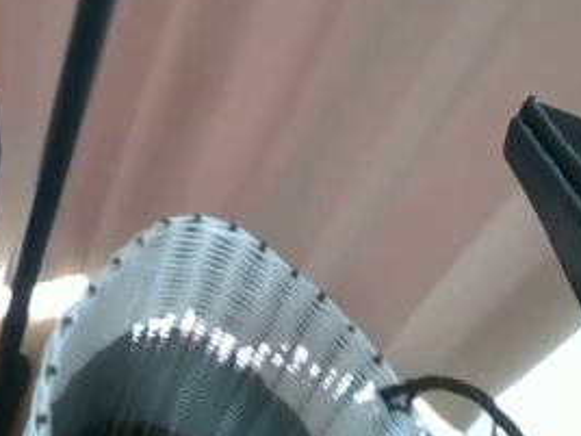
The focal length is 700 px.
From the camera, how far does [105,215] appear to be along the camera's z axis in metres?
0.900

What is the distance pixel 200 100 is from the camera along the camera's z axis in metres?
0.775

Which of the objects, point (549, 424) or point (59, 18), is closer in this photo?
point (59, 18)

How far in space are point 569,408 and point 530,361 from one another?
91 millimetres

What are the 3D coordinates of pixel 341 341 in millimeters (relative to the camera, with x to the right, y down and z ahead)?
(45, 113, 672)

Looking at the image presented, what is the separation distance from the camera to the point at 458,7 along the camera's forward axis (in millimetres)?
693

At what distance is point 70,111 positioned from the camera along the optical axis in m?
0.432

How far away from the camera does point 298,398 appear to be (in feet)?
2.336

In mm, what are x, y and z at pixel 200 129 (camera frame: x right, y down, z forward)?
(-104, -102, 803)

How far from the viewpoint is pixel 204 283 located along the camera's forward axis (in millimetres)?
693

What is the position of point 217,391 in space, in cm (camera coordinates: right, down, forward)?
(-7.6, 17.8, 74.0)

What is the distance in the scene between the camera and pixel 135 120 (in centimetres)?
79.4

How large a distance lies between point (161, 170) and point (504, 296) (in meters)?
0.491

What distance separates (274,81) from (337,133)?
99 mm

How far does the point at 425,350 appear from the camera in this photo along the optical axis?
1.070 meters

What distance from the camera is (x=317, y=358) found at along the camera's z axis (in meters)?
0.690

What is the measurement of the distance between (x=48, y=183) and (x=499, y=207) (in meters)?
0.575

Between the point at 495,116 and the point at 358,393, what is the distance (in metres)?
0.334

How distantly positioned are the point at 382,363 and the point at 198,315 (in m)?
0.183

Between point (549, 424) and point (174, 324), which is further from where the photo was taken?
point (549, 424)

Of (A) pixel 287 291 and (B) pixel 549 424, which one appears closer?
(A) pixel 287 291
